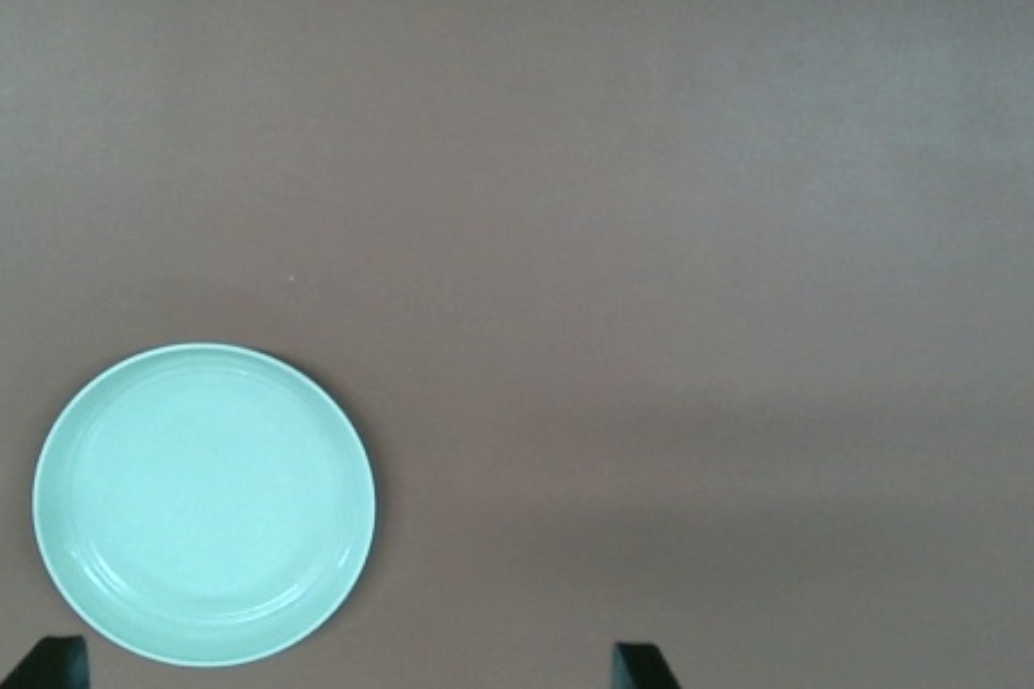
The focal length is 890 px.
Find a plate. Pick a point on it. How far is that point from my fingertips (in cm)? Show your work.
Where the fingertips would meet: at (358, 662), depth ~ 16.4 cm
Plate: at (205, 490), depth ~ 54.4 cm
Forward = object depth - fingertip depth = 54.4 - 16.4 = 38.0 cm
Right of the fingertips ~ -11.9 cm
Down from the fingertips ~ 3.3 cm
Straight-line distance = sqrt(forward**2 + right**2 + down**2) = sqrt(38.0**2 + (-11.9)**2 + 3.3**2) = 40.0 cm
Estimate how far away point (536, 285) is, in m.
0.542
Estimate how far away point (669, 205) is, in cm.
54.0
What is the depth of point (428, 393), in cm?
54.7
